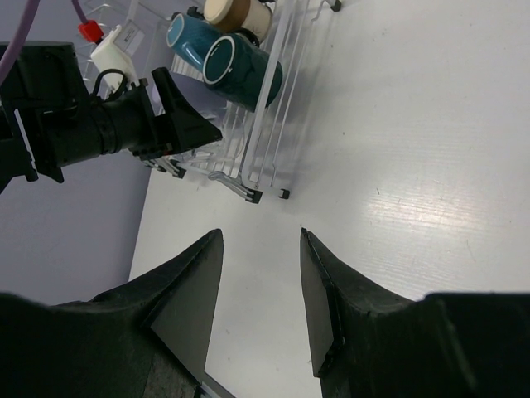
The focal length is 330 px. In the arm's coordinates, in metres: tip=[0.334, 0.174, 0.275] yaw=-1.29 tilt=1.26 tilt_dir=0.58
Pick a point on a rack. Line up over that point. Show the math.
Rack: at (247, 162)
Going straight down, the gripper lands at: (444, 264)
Offset right in the image ≈ -0.194 m
Offset up in the image ≈ 0.136 m
Image right, in the arm's axes = (cos(yaw), sin(yaw)) = (cos(-1.29), sin(-1.29)) = (0.277, -0.961)
Image up, in the arm's axes = (-sin(yaw), cos(yaw)) = (0.961, 0.277)
Move = offset right × image right + offset up × image up = -0.194 × (0.277, -0.961) + 0.136 × (0.961, 0.277) = (0.077, 0.224) m
Goal = tip + move = (0.334, 0.174) + (0.077, 0.224) = (0.411, 0.398) m
Length of the move = √(0.077² + 0.224²) = 0.237 m
Already lined up (within 0.02 m)? 0.237 ≥ 0.02, so no
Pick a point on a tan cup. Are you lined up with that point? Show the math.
Tan cup: at (228, 16)
Going straight down, the gripper lands at: (444, 264)
Offset right in the image ≈ -0.208 m
Offset up in the image ≈ 0.361 m
Image right, in the arm's axes = (cos(yaw), sin(yaw)) = (cos(-1.29), sin(-1.29)) = (0.277, -0.961)
Image up, in the arm's axes = (-sin(yaw), cos(yaw)) = (0.961, 0.277)
Move = offset right × image right + offset up × image up = -0.208 × (0.277, -0.961) + 0.361 × (0.961, 0.277) = (0.289, 0.300) m
Goal = tip + move = (0.334, 0.174) + (0.289, 0.300) = (0.623, 0.474) m
Length of the move = √(0.289² + 0.300²) = 0.417 m
Lined up (within 0.02 m)? 0.417 ≥ 0.02, so no
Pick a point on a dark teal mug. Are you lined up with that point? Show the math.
Dark teal mug: at (234, 68)
Going straight down, the gripper lands at: (444, 264)
Offset right in the image ≈ -0.183 m
Offset up in the image ≈ 0.254 m
Image right, in the arm's axes = (cos(yaw), sin(yaw)) = (cos(-1.29), sin(-1.29)) = (0.277, -0.961)
Image up, in the arm's axes = (-sin(yaw), cos(yaw)) = (0.961, 0.277)
Move = offset right × image right + offset up × image up = -0.183 × (0.277, -0.961) + 0.254 × (0.961, 0.277) = (0.193, 0.246) m
Goal = tip + move = (0.334, 0.174) + (0.193, 0.246) = (0.527, 0.420) m
Length of the move = √(0.193² + 0.246²) = 0.313 m
Lined up (within 0.02 m)? 0.313 ≥ 0.02, so no
